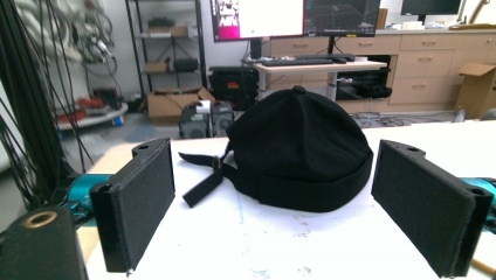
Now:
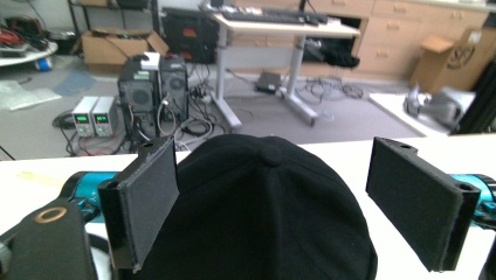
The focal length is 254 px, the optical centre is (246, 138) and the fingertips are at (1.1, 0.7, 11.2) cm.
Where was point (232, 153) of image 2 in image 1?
[275, 94]
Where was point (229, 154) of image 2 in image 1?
[273, 96]
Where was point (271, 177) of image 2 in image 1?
[300, 98]
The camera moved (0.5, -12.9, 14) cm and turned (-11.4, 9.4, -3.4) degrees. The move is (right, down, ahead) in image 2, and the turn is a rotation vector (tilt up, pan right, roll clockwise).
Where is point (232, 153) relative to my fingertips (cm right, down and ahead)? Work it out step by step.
Match in image 1: (275, 94)
Lens distortion: small
Corrected for the turn = (275, 94) rotated by (11.4, -9.4, 3.4) degrees = (238, 40)
Shift in y = 40 - 153 = -113 px
Pixels from centre = 40 - 138 = -98 px
Depth = (focal length * move down - pixels from centre * move ahead) / shift = (254 * (-12.9) - (-98) * 14) / (-113) = (-3276.6 - (-1372)) / (-113) = -1904.6 / (-113) = 16.9 cm
Right of the camera = (x - centre x) * depth / focal length = (232 - 246) * 16.9 / 254 = -0.9 cm
Down from the camera = (y - centre y) * depth / focal length = (153 - 138) * 16.9 / 254 = 1.0 cm
Offset = (right, down, depth) - fingertips = (-0.9, 1.0, 16.9) - (1.1, 0.7, 11.2) = (-2.0, 0.3, 5.7) cm
Is that point where the fingertips would close? no
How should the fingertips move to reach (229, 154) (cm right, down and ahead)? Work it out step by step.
Match in image 1: (273, 96)
Lens distortion: small
Corrected for the turn = (273, 96) rotated by (11.4, -9.4, 3.4) degrees = (236, 42)
Shift in y = 42 - 154 = -112 px
Pixels from centre = 42 - 138 = -96 px
Depth = (focal length * move down - pixels from centre * move ahead) / shift = (254 * (-12.9) - (-96) * 14) / (-112) = (-3276.6 - (-1344)) / (-112) = -1932.6 / (-112) = 17.3 cm
Right of the camera = (x - centre x) * depth / focal length = (229 - 246) * 17.3 / 254 = -1.2 cm
Down from the camera = (y - centre y) * depth / focal length = (154 - 138) * 17.3 / 254 = 1.1 cm
Offset = (right, down, depth) - fingertips = (-1.2, 1.1, 17.3) - (1.1, 0.7, 11.2) = (-2.3, 0.4, 6.1) cm
Is that point where the fingertips would close? no
